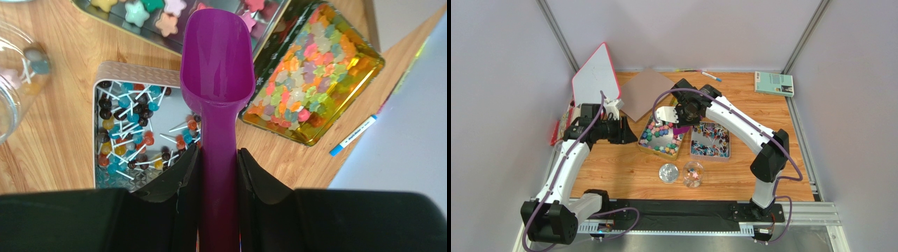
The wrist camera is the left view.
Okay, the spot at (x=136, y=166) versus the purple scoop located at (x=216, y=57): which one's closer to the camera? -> the purple scoop located at (x=216, y=57)
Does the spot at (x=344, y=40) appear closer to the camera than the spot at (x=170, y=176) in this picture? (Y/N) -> N
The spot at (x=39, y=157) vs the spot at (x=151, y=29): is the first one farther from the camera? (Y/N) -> Y
